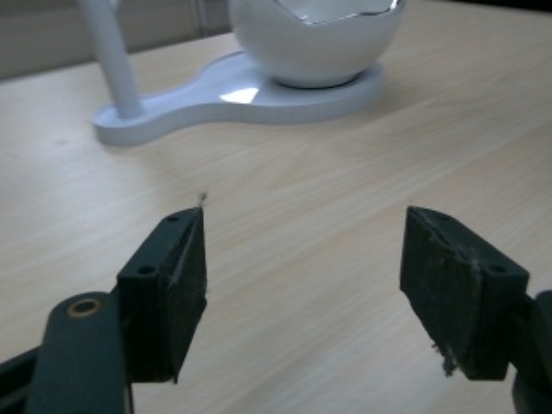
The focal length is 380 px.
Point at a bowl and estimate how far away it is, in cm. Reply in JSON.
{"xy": [313, 40], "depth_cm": 25.4}
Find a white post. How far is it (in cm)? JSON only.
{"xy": [121, 90], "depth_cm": 26.8}
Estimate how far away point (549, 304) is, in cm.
6.5
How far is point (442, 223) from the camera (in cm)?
9.1
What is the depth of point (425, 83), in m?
0.336
